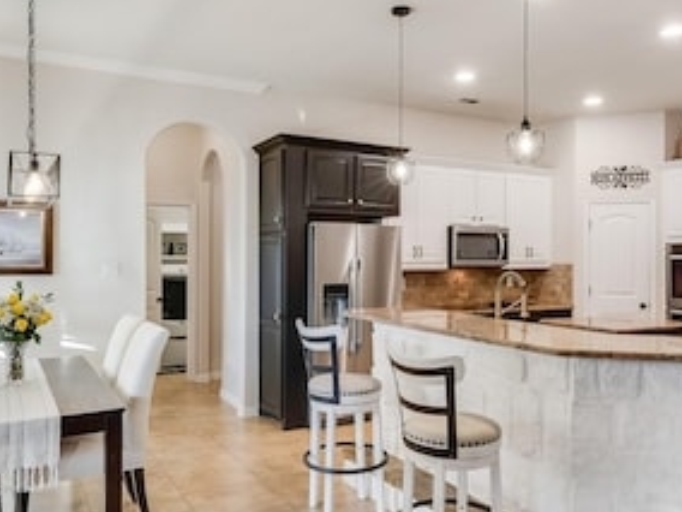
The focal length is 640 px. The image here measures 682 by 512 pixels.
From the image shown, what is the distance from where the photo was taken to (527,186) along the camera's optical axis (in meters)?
6.69

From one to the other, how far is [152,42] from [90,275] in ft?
5.84

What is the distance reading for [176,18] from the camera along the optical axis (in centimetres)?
408

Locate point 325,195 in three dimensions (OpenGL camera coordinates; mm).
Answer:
(-111, 492, -5307)

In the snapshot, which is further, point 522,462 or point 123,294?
point 123,294

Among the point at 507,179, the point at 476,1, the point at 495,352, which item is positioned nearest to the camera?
the point at 495,352

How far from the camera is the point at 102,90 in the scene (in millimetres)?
5031

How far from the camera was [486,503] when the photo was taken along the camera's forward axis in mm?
2982

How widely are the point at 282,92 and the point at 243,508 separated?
3.58 metres

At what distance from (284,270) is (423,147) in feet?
7.28

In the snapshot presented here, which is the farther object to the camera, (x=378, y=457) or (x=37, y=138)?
(x=37, y=138)

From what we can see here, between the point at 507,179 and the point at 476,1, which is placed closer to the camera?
the point at 476,1

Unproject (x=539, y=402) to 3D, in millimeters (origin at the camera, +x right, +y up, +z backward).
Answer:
(856, -628, -2720)

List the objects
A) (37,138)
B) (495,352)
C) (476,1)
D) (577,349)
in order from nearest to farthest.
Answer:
1. (577,349)
2. (495,352)
3. (476,1)
4. (37,138)

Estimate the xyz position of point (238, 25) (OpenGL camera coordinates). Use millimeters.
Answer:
(-644, 1485, -4182)

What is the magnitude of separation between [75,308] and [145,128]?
150 centimetres

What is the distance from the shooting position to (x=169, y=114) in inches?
208

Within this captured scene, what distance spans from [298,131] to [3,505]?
3871 millimetres

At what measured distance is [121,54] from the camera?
4.83 meters

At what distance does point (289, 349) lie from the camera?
5.19 meters

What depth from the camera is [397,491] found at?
133 inches

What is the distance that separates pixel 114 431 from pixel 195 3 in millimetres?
2458

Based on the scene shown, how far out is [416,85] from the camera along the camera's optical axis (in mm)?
5574
